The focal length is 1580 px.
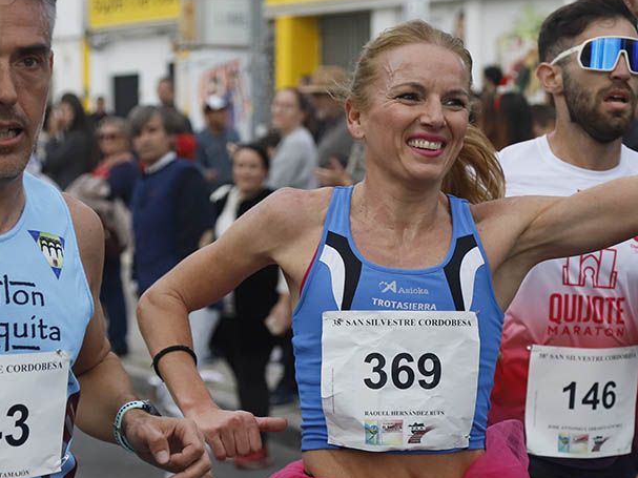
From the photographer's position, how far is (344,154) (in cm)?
912

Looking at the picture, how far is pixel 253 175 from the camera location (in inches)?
359

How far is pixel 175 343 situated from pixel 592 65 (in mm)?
1436

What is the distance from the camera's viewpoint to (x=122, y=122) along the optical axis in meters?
11.0

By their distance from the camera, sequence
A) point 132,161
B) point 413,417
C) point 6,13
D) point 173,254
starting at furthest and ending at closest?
point 132,161 > point 173,254 > point 413,417 > point 6,13

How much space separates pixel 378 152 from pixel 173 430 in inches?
41.1

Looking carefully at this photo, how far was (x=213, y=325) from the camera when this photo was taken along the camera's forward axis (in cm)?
1003

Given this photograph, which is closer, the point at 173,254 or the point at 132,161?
the point at 173,254

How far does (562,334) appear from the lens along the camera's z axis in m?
4.26

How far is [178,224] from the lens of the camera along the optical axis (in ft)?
29.4

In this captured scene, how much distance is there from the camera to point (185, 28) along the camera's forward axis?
16558 mm

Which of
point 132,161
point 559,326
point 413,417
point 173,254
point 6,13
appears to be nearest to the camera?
point 6,13

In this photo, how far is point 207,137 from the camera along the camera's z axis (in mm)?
15018

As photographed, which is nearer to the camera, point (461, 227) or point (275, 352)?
point (461, 227)

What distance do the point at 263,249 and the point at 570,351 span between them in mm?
1002

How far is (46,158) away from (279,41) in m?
9.57

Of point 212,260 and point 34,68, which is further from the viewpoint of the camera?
point 212,260

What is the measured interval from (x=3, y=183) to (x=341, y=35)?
19863 mm

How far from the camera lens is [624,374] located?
430 centimetres

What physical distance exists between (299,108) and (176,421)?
817cm

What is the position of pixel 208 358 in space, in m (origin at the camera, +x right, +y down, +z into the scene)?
(-0.84, 0.91, 11.97)

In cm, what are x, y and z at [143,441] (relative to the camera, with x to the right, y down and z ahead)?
(-34, 39, 301)

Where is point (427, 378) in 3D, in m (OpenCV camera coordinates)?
(0.24, 0.31, 3.54)
